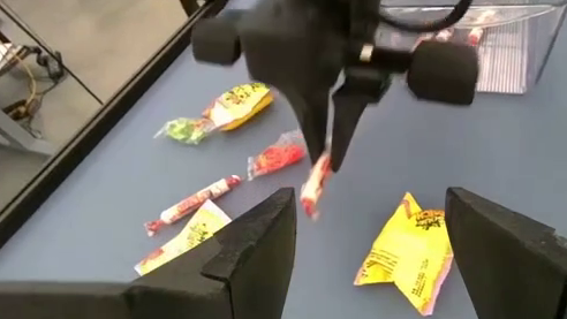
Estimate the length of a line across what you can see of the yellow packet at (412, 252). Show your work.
Actual size ≈ 5.1 cm
Edge pixels: (377, 236), (449, 269)
Apparent size = √((449 − 377)² + (269 − 236)²) = 79 px
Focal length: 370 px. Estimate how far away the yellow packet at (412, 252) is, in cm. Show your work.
Distance from the camera = focal length × actual size / apparent size = 370 × 5.1 / 79 = 23.9 cm
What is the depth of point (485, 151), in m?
0.32
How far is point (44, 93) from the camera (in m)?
2.20
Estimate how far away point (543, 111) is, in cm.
33.4
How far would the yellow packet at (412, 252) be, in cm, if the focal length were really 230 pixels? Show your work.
Distance from the camera = focal length × actual size / apparent size = 230 × 5.1 / 79 = 14.8 cm
